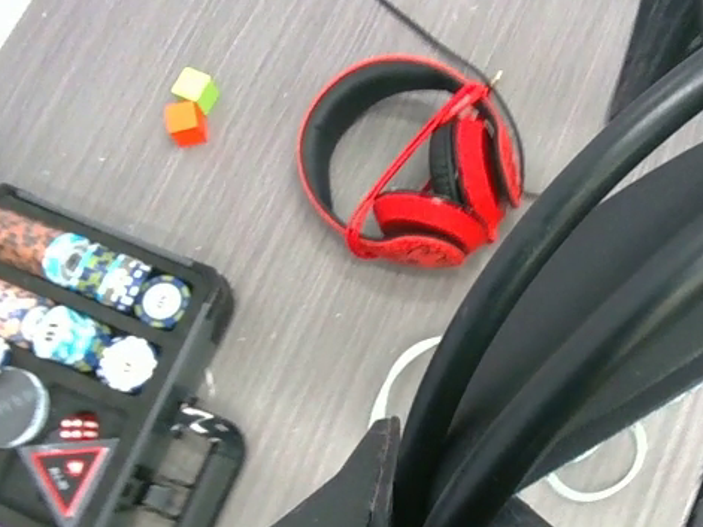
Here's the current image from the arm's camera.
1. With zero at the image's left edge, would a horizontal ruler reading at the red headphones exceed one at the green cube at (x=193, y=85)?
Yes
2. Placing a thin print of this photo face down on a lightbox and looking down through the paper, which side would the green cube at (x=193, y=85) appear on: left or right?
Right
